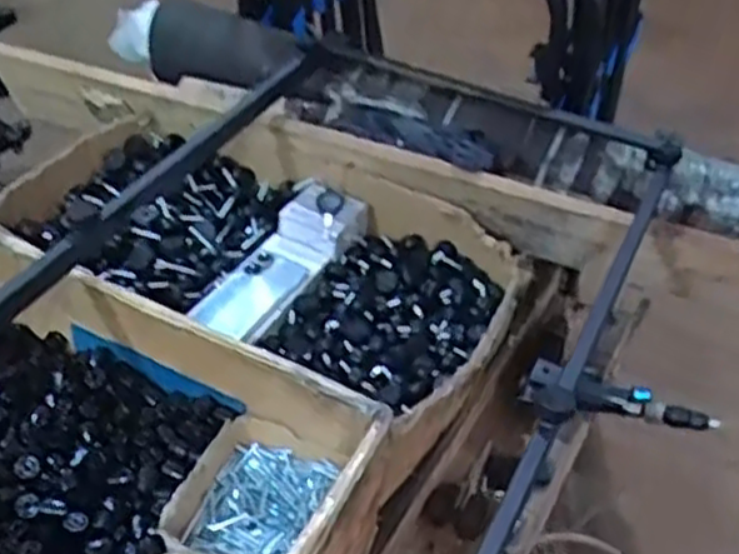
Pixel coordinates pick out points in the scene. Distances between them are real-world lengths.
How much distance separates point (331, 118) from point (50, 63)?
16.30 inches

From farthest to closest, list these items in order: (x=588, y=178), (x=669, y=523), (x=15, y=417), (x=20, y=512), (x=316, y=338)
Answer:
(x=669, y=523) > (x=588, y=178) > (x=316, y=338) > (x=15, y=417) > (x=20, y=512)

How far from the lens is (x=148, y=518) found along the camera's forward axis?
2.817 feet

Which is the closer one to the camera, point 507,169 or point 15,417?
point 15,417

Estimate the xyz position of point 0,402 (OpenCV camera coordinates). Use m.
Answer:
(-0.381, 0.129, 0.932)

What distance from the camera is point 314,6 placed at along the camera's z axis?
63.14 inches

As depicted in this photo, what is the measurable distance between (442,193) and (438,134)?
0.250 feet

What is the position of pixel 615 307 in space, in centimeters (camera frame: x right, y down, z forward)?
(33.9, 4.1, 123.5)

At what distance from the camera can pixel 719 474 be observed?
152.7cm

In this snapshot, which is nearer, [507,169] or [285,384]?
[285,384]

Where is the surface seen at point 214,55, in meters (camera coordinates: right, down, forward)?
(-0.240, -0.342, 1.391)

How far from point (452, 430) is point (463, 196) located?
31.1 centimetres

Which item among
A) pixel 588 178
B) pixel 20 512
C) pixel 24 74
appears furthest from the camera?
pixel 24 74

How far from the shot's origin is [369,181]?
1.16 meters

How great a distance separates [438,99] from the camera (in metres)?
1.23

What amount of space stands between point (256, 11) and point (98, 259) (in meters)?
0.52

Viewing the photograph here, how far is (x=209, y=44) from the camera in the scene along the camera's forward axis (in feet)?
4.57

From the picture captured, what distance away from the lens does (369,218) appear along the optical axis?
117.3 centimetres

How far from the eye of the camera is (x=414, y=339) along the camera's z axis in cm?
105.8

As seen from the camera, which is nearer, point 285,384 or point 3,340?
point 285,384

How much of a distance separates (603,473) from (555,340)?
0.49 meters

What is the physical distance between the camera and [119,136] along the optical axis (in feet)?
3.96

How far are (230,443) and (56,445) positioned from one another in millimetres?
170
